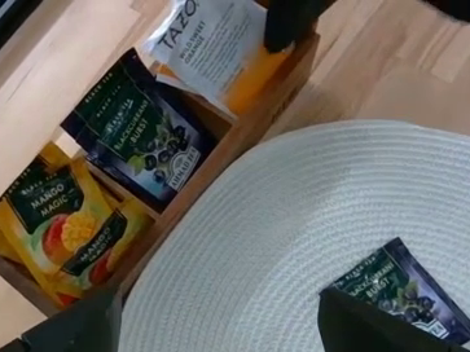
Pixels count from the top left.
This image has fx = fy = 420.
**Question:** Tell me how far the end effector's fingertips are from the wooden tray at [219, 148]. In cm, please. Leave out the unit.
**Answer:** 18.9

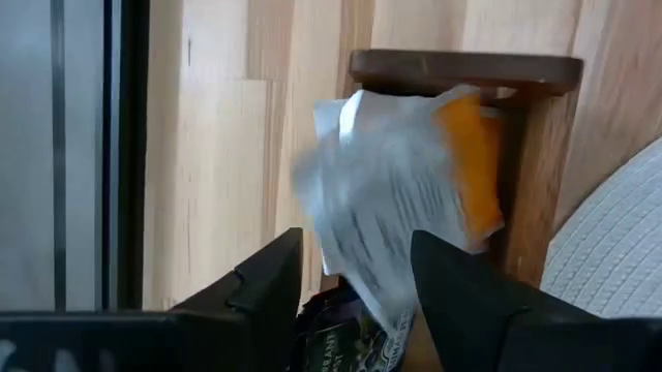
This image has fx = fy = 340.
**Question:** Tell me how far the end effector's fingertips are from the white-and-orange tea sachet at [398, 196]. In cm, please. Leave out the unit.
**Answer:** 2.0

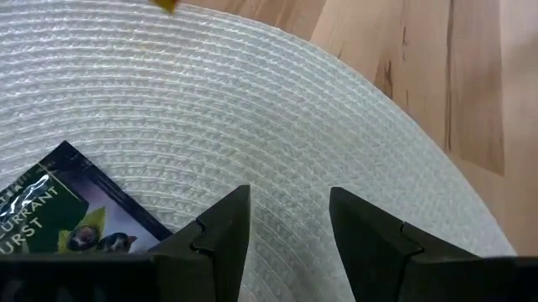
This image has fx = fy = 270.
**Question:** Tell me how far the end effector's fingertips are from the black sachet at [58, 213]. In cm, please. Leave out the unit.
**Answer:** 8.8

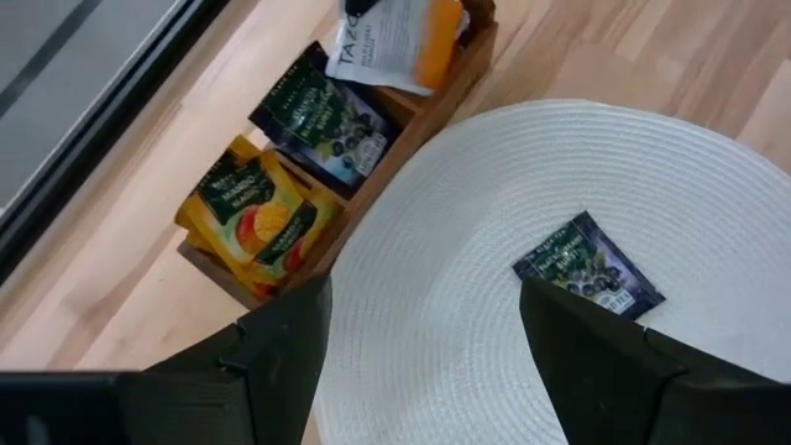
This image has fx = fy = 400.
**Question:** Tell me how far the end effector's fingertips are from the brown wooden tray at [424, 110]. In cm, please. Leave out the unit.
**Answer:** 19.3

